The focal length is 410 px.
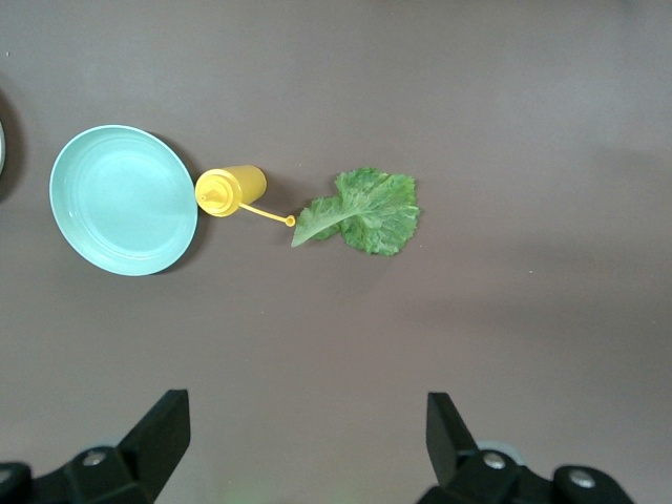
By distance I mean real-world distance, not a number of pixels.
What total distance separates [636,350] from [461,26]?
0.510 m

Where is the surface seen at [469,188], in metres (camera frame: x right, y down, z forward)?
(0.173, -0.086, 0.533)

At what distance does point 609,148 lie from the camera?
51.3cm

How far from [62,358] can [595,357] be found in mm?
805

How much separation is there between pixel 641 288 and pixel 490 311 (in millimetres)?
207

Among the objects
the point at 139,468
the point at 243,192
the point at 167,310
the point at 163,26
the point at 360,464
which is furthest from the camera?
the point at 360,464

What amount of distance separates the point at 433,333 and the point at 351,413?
0.181m

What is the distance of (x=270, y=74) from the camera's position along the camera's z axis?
50.7 centimetres

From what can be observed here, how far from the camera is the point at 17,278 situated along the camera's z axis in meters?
0.594

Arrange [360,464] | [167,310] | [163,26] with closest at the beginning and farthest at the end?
[163,26] → [167,310] → [360,464]

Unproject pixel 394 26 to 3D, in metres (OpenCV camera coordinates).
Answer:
(0.067, -0.275, 0.488)

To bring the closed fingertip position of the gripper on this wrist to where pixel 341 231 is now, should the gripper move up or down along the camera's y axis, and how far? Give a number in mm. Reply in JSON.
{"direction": "up", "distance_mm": 90}

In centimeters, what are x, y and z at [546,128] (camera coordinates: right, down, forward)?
(26.3, -15.8, 51.0)

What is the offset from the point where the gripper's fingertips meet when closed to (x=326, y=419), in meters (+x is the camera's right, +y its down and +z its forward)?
(-0.009, 0.199, 0.469)

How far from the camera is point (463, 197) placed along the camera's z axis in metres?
0.537

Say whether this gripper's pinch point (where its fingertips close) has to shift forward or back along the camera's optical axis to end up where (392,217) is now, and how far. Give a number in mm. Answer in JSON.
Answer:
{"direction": "forward", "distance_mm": 371}

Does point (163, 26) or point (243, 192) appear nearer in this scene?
point (243, 192)

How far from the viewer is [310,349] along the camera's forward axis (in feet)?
1.978

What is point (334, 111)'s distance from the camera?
51.6cm

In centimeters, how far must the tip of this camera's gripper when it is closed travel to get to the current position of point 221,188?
28.3

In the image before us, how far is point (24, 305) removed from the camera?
60.4 cm

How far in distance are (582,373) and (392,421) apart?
0.291 m

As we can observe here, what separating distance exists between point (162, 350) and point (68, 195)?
254 millimetres

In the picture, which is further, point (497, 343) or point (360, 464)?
point (360, 464)

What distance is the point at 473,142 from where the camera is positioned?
51.8 cm

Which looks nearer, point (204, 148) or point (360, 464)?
point (204, 148)

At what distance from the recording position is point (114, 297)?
59.5 centimetres
